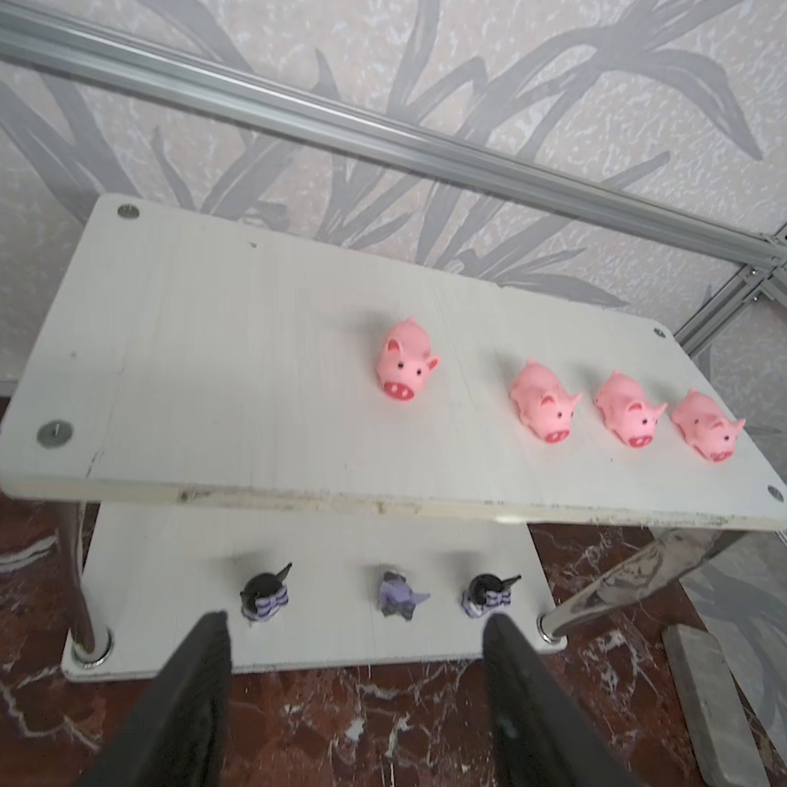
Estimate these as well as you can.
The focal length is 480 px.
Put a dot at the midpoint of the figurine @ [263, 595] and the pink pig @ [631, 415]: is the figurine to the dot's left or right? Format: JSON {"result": "left"}
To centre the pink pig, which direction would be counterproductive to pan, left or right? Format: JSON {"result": "left"}
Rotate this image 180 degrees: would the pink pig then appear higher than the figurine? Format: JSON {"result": "no"}
